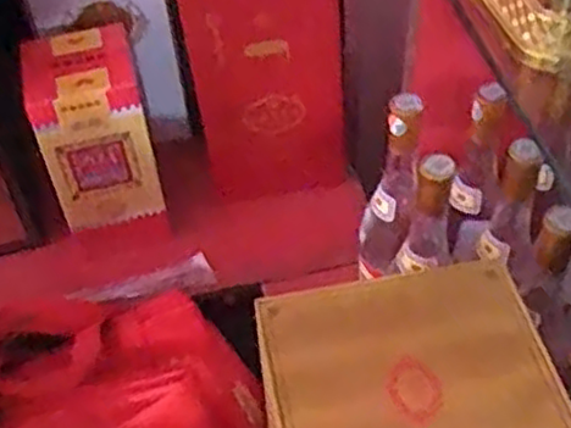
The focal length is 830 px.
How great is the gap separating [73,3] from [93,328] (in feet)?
1.22

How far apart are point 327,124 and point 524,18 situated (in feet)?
1.44

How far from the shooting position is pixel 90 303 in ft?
3.01

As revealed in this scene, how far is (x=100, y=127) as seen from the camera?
85.6 cm

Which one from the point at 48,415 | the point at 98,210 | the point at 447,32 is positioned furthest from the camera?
the point at 98,210

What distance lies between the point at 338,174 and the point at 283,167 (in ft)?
0.24

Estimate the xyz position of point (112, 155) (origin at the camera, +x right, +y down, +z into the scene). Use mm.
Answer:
(-184, -62, 885)

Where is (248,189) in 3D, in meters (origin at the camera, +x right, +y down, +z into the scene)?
(-0.046, -0.030, 1.029)

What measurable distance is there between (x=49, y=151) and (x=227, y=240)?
0.927 ft

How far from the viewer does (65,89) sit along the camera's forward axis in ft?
2.70

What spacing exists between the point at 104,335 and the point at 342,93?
0.39 meters

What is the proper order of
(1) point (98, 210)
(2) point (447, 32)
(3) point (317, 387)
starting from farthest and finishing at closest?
(1) point (98, 210), (2) point (447, 32), (3) point (317, 387)

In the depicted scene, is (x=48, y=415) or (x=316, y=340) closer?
(x=316, y=340)

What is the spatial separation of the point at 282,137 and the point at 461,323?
1.460 ft

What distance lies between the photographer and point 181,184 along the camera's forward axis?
106.4 centimetres

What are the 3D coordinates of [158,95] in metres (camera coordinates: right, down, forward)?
(-0.167, -0.154, 1.092)

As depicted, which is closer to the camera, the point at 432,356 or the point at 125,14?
the point at 432,356

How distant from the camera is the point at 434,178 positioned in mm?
663

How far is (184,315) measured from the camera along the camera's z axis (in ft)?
2.88

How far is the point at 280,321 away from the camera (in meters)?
0.59

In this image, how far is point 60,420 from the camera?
32.55 inches

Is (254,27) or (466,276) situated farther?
(254,27)

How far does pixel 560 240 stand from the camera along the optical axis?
62.7cm
